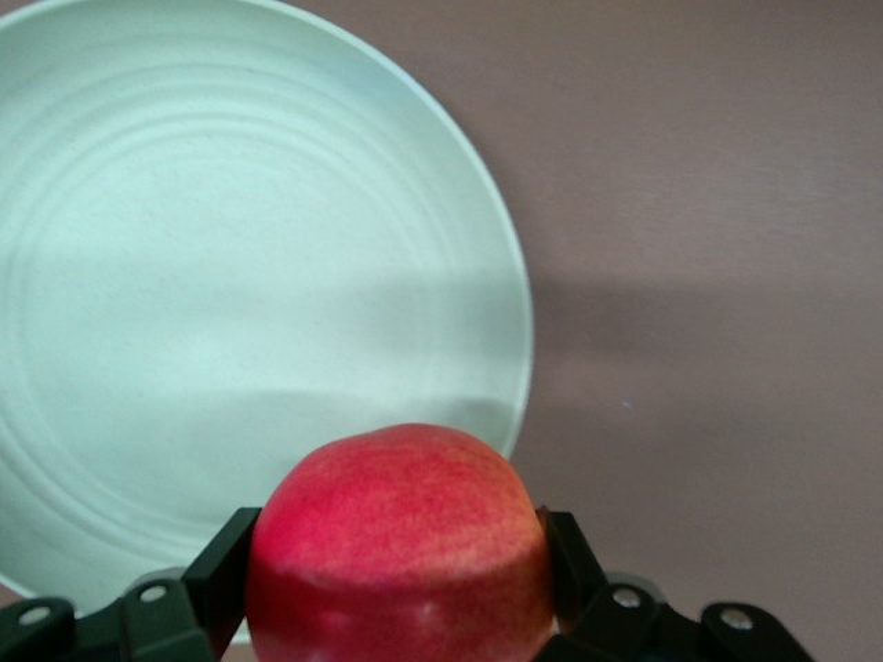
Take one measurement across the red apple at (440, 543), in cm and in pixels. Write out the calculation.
Physical size ≈ 7.2 cm
Opposite edges: (251, 543), (547, 543)
Size in the image = 547 − 251 = 296 px
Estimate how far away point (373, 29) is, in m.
0.193
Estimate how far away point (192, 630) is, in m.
0.093
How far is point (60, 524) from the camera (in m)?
0.203
